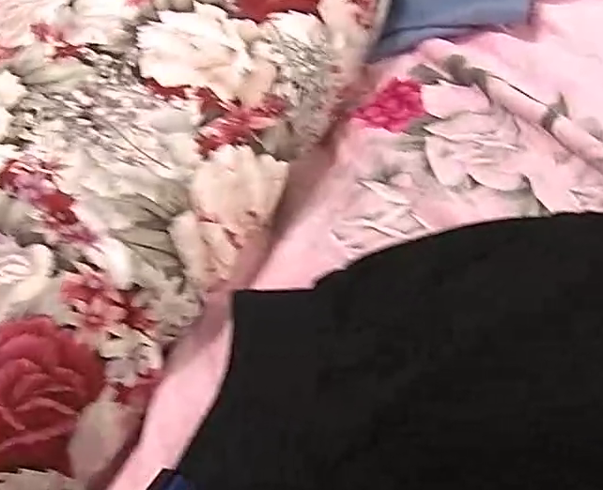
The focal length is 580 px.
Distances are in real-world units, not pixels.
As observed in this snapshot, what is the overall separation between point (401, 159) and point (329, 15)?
0.105 metres

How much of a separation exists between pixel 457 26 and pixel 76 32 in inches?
11.19

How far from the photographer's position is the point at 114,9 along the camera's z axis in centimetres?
30.5

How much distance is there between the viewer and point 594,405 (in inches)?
6.78

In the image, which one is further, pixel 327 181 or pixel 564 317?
pixel 327 181

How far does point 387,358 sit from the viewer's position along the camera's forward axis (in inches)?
8.51

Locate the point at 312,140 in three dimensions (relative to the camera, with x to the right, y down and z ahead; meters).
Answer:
(0.005, -0.064, 0.351)

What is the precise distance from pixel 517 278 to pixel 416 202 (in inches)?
3.50

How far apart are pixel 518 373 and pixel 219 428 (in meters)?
0.116

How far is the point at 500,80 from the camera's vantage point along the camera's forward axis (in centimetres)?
35.8

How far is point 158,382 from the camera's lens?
25.6cm

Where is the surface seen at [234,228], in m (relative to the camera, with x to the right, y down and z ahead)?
(-0.034, -0.009, 0.289)

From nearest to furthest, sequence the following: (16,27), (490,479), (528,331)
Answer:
(490,479) → (528,331) → (16,27)

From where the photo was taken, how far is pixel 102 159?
0.818 ft

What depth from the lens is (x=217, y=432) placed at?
0.215m

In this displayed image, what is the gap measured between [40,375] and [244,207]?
0.134 metres

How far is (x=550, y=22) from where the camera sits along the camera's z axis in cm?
40.8

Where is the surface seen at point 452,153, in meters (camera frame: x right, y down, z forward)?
(0.087, -0.055, 0.332)

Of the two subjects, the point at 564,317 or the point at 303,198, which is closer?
the point at 564,317

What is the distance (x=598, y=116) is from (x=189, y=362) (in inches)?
11.12

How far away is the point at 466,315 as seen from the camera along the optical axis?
8.78 inches

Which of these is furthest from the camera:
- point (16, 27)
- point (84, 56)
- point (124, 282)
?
point (16, 27)
